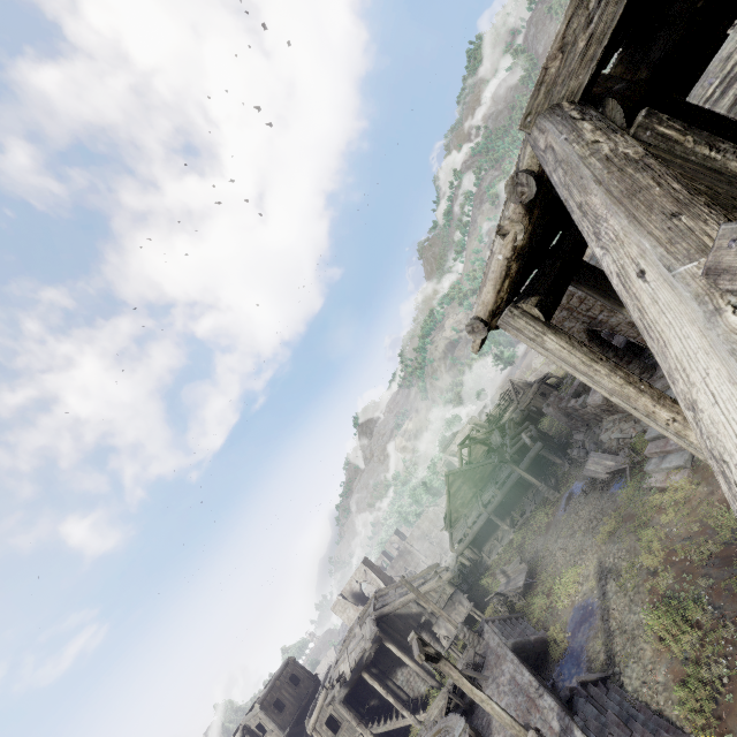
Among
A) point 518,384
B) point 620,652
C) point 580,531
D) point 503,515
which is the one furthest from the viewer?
point 518,384

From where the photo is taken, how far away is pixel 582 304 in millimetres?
17688

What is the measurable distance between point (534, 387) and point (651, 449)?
35822 millimetres

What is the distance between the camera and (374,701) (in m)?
25.0

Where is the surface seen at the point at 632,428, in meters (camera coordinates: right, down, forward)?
(14.95, 3.42, 20.84)

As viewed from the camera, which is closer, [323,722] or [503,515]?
[323,722]

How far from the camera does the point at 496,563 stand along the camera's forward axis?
28125 mm

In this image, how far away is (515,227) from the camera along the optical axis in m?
4.18

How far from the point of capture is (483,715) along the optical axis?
1436cm

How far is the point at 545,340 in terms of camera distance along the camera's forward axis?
15.5 ft

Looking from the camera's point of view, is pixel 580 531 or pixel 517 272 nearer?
pixel 517 272

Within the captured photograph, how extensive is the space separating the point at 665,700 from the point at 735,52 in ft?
48.7

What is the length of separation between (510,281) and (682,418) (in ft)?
8.26

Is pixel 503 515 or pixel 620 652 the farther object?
pixel 503 515

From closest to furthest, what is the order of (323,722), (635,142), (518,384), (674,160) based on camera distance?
(635,142) → (674,160) → (323,722) → (518,384)

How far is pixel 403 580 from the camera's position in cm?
1964

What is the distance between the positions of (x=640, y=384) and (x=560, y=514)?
2291 cm

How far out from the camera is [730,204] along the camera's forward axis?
217 centimetres

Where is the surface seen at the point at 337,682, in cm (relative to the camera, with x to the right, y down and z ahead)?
(-193, 1983, 2328)

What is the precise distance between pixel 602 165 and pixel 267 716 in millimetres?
39709

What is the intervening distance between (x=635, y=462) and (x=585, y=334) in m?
7.03

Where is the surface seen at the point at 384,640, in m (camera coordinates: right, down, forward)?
(1.03, 18.00, 24.36)

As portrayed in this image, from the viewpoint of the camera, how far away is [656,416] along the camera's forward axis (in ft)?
14.3
